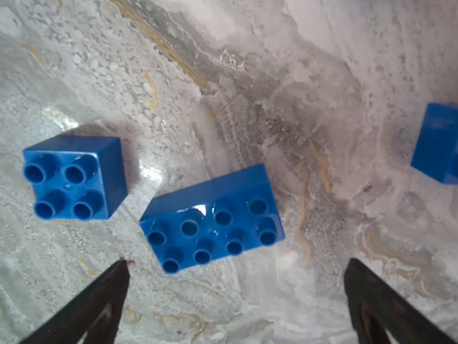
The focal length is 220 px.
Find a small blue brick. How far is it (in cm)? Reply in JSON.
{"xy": [205, 222], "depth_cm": 10.4}
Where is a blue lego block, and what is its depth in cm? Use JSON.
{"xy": [74, 167], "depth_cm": 9.3}
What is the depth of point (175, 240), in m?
0.107
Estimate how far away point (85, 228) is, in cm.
12.7
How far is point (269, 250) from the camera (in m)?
0.134
